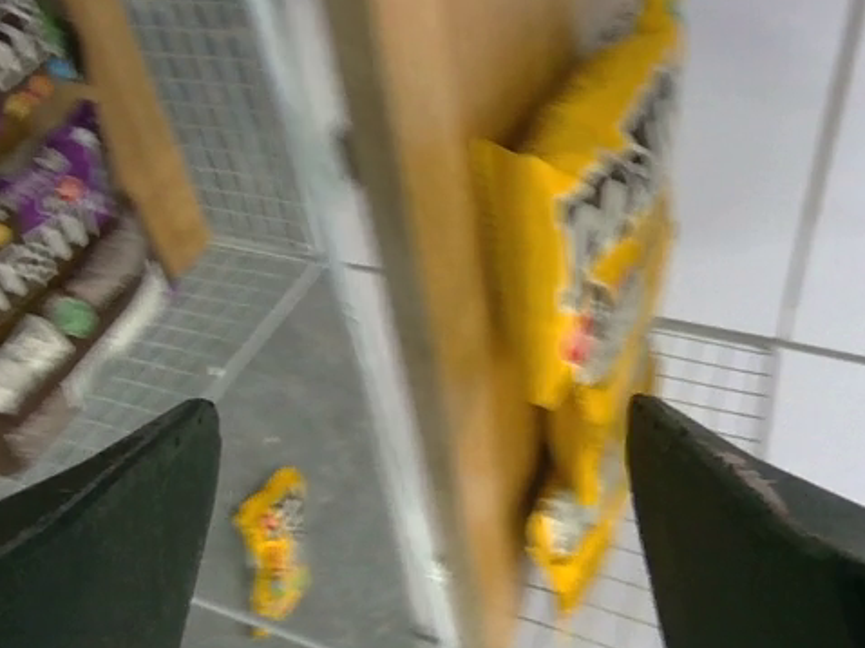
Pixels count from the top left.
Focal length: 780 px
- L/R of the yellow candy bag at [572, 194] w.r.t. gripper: right
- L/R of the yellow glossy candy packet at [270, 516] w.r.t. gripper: left
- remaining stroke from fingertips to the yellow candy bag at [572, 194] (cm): 3.5
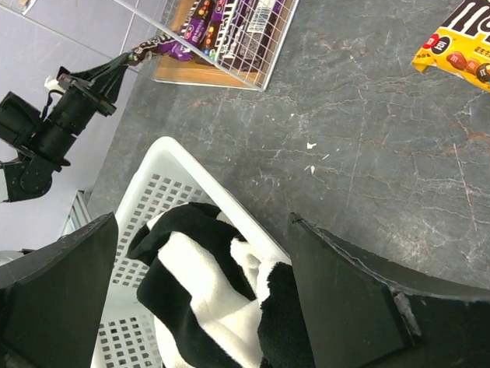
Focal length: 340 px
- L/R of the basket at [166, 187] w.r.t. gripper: left
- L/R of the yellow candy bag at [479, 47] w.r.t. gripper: right
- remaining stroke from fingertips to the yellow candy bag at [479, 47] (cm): 12.4
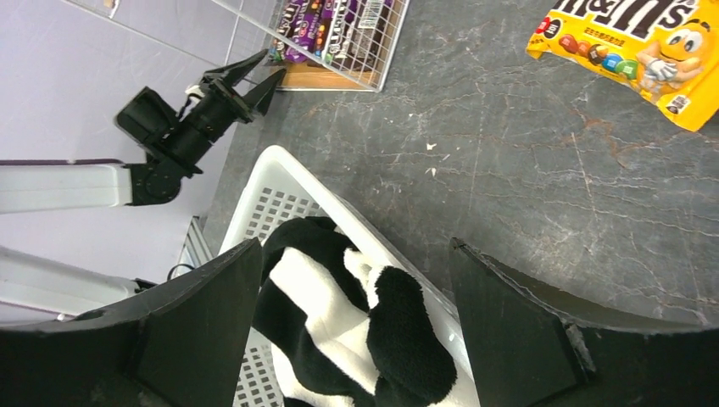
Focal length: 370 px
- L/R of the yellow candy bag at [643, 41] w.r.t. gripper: right
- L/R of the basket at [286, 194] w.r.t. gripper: left
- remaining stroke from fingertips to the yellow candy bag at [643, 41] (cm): 11.7
